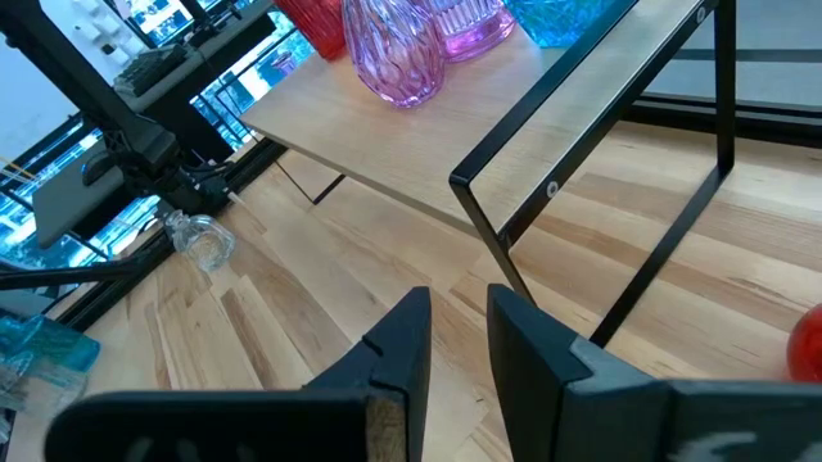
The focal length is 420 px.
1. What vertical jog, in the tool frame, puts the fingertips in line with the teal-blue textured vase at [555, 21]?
3.3 inches up
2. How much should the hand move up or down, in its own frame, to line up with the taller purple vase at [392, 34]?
3.1 inches up
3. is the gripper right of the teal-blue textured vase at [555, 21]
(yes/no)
no
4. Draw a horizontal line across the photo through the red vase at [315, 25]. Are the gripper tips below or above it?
below
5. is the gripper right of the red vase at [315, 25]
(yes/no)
yes
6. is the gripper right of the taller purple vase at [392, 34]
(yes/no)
yes
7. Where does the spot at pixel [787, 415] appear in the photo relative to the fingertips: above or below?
below
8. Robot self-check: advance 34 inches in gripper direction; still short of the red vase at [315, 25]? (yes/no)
no
